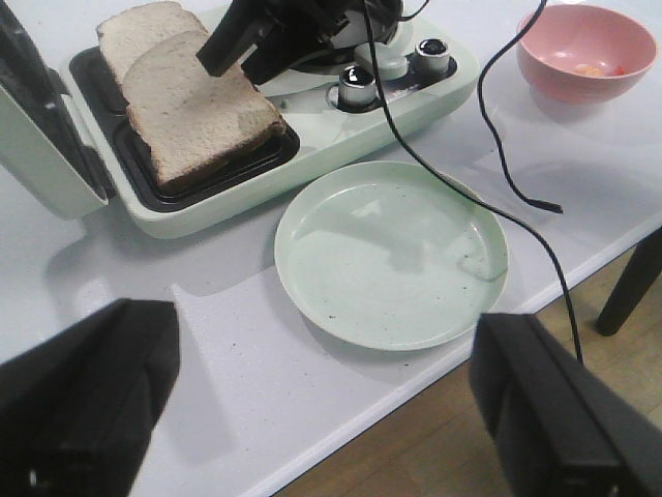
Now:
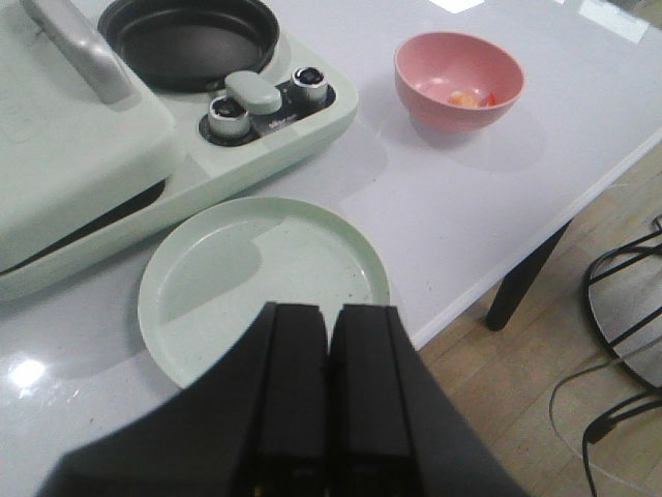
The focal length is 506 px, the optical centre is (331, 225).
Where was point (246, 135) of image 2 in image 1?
[372, 102]
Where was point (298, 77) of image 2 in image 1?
[422, 48]
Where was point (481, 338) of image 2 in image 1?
[590, 341]
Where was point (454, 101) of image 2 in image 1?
[580, 72]
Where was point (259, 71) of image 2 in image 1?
[385, 43]
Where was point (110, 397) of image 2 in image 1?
[249, 327]
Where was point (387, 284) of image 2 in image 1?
[505, 247]
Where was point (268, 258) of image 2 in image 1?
[387, 218]
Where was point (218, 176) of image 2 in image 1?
[346, 139]
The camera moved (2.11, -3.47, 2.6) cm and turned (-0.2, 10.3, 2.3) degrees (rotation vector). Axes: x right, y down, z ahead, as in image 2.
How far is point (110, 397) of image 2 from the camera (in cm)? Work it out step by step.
Same point in image 1: (249, 327)
Lens distortion: small
Without the rotation = (249, 327) rotated by (0.2, -10.3, -2.3) degrees = (156, 335)
Parallax in y = 335 - 397 = -62 px
Pixels from centre = 335 - 225 = 110 px
Depth = (focal length * move down - pixels from centre * move ahead) / parallax = (506 * (-3.47) - 110 * 2.6) / (-62) = (-1755.82 - 286) / (-62) = -2041.82 / (-62) = 32.9 cm
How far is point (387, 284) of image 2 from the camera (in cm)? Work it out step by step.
Same point in image 1: (505, 247)
Lens distortion: small
Without the rotation = (505, 247) rotated by (0.2, -10.3, -2.3) degrees = (409, 239)
Parallax in y = 239 - 284 = -45 px
Pixels from centre = 239 - 225 = 14 px
Depth = (focal length * move down - pixels from centre * move ahead) / parallax = (506 * (-3.47) - 14 * 2.6) / (-45) = (-1755.82 - 36.4) / (-45) = -1792.22 / (-45) = 39.8 cm
